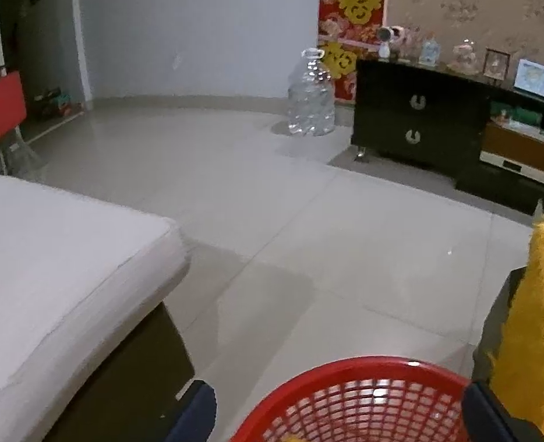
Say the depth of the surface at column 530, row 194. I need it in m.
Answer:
1.093 meters
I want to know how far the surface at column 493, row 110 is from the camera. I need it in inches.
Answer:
43.7 inches
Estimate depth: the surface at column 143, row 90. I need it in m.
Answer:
2.683 meters
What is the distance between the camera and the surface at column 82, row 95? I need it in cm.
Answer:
313.1 centimeters
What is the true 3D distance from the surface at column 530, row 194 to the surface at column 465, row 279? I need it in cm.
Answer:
56.5 centimeters
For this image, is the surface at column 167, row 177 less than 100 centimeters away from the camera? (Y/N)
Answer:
N
